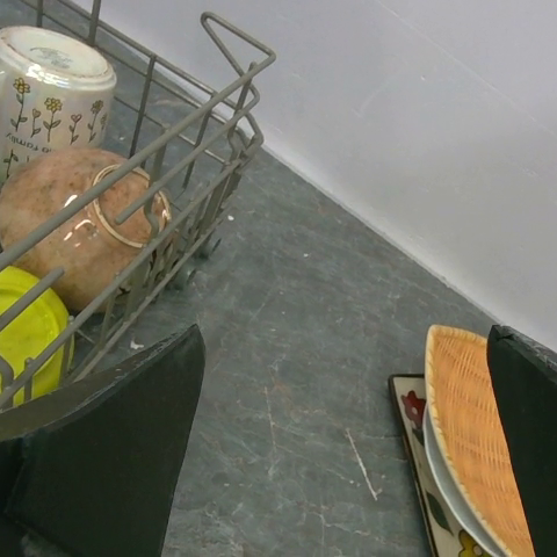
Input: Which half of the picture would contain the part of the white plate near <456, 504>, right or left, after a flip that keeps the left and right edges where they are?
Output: Right.
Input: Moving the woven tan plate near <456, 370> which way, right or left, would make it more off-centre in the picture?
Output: Right.
